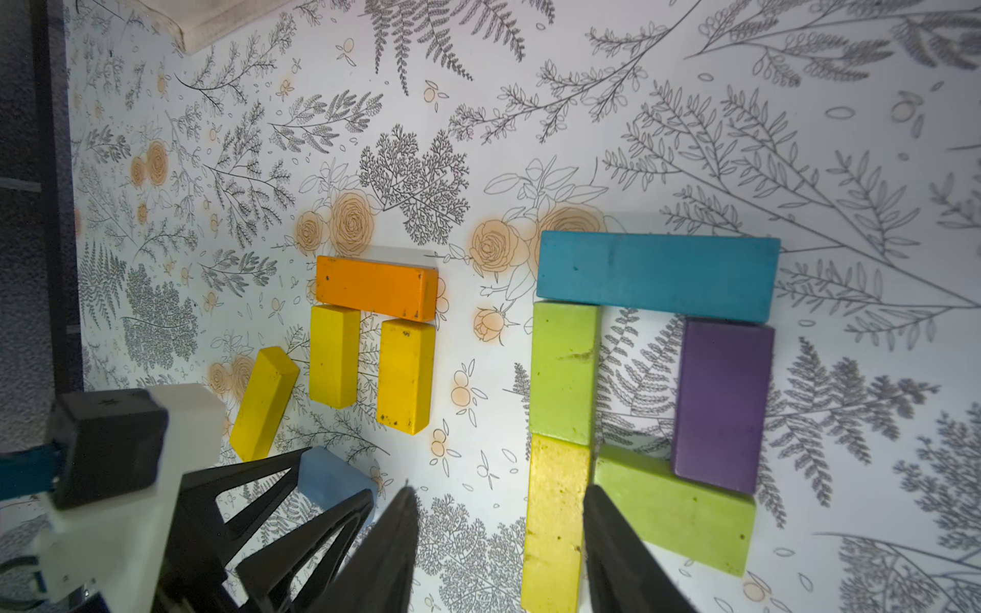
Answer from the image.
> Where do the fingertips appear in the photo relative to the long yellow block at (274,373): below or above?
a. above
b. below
b
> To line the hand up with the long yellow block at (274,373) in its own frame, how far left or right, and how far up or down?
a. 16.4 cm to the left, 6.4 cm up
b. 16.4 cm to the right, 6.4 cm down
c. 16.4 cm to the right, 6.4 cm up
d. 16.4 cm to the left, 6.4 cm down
d
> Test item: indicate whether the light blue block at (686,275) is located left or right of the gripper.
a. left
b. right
b
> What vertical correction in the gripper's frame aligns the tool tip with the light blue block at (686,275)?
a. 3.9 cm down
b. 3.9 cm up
b
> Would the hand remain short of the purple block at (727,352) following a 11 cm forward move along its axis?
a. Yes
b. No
b
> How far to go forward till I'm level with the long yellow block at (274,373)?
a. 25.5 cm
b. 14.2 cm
b
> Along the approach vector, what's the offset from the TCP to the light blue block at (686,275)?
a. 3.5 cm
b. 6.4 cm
b
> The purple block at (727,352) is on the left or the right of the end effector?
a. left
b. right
b
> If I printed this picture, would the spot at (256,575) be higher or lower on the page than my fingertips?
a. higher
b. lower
b
